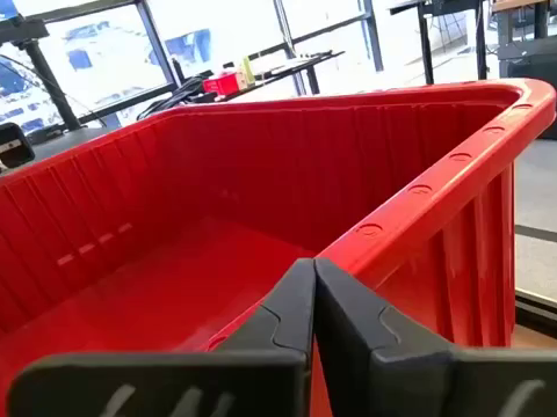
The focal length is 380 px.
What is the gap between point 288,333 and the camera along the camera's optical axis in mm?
64

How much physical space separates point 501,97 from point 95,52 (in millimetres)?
3870

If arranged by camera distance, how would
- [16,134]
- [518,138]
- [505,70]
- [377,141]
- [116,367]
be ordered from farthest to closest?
[505,70], [16,134], [377,141], [518,138], [116,367]

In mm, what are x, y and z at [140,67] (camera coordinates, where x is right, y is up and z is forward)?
(-1320, 1353, 3607)

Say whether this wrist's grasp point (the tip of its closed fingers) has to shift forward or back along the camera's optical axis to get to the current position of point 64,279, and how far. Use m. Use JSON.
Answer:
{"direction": "forward", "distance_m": 0.311}

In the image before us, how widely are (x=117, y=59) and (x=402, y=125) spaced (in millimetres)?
3835

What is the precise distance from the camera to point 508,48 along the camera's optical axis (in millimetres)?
2941

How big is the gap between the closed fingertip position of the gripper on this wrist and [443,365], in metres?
0.072

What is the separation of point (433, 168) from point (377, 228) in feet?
0.154

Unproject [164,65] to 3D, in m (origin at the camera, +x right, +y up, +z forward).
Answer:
(-1.129, 1.415, 3.717)

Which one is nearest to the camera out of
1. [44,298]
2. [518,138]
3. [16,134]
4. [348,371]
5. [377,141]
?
[348,371]

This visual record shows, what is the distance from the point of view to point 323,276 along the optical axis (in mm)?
91

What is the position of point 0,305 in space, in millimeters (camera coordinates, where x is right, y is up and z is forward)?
(-290, -101, 388)

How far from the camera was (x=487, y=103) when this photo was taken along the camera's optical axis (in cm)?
21.1

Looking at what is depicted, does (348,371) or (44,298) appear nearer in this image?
(348,371)

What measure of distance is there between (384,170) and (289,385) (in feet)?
0.837

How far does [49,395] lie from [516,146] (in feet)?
0.635

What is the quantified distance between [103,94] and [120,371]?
393.3cm

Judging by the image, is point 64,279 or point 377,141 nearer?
point 377,141

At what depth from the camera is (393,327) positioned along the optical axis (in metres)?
0.066

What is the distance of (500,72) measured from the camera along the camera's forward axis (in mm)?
2863

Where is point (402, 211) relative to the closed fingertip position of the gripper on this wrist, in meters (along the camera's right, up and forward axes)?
(0.034, 0.018, 0.029)

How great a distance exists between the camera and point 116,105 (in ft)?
11.500

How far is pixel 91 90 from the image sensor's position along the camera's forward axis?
3409mm

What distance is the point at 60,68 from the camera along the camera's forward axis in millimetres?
3245

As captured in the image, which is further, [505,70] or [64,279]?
[505,70]

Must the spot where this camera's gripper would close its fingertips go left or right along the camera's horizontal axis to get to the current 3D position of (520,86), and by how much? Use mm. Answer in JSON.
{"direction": "right", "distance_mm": 121}
